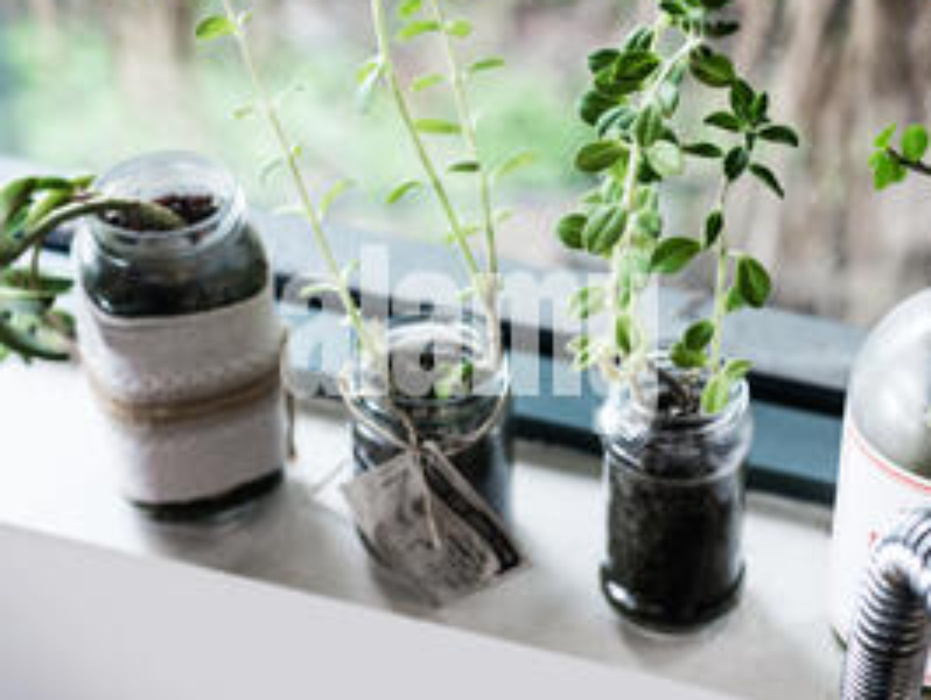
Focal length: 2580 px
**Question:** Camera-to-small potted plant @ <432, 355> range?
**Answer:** about 88.4 cm

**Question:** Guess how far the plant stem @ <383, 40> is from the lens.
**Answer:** about 81.4 cm

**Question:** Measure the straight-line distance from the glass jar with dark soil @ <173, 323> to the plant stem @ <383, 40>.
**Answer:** about 12.4 cm

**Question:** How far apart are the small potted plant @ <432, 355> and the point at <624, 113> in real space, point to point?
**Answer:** about 14.7 cm

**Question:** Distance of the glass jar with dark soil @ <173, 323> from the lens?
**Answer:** about 86.3 cm

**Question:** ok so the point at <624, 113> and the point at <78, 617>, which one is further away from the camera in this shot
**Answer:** the point at <78, 617>

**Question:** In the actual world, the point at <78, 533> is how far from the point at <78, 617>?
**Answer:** about 5.9 cm

